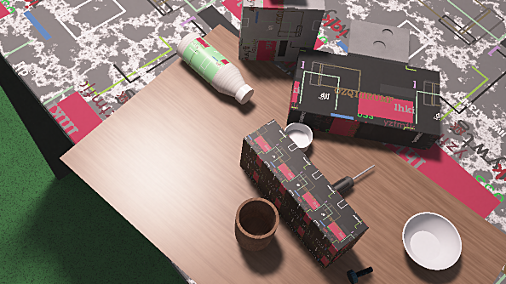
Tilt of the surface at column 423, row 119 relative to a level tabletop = 0 degrees
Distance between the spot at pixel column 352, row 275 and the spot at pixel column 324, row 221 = 100 millimeters
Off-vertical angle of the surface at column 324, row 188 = 90 degrees
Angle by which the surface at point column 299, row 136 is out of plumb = 89 degrees
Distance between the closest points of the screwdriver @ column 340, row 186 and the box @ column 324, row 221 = 21 millimeters
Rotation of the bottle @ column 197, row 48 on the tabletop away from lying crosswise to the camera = 44 degrees
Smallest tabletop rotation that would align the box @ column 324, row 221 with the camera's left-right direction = 52 degrees
